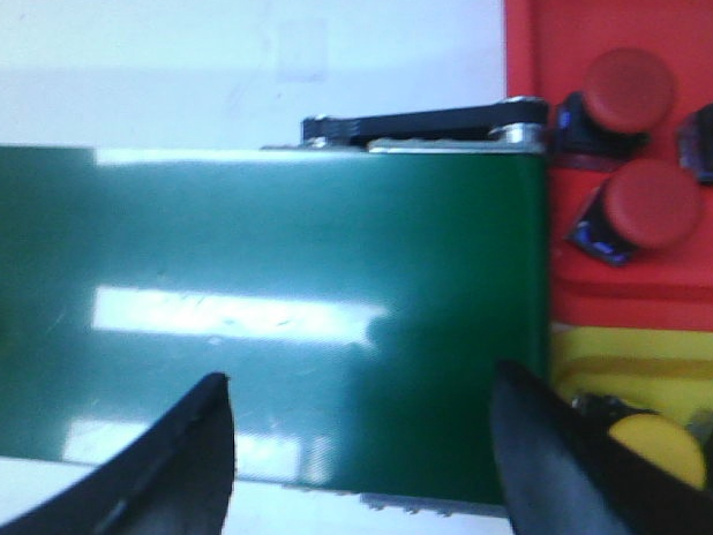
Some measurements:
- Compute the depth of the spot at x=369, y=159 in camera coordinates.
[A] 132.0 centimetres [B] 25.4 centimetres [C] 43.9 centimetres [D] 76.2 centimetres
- [B] 25.4 centimetres
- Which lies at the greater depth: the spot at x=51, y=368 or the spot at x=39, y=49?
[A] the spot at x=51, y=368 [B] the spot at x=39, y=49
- [B] the spot at x=39, y=49
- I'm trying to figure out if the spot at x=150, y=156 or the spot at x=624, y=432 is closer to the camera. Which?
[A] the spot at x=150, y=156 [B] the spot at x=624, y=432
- [B] the spot at x=624, y=432
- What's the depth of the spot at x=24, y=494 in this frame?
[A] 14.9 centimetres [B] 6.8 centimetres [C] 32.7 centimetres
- [C] 32.7 centimetres
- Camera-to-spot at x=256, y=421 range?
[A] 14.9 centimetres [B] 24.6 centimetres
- [B] 24.6 centimetres
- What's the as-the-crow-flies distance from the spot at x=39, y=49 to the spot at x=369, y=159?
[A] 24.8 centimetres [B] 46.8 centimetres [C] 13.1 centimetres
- [A] 24.8 centimetres
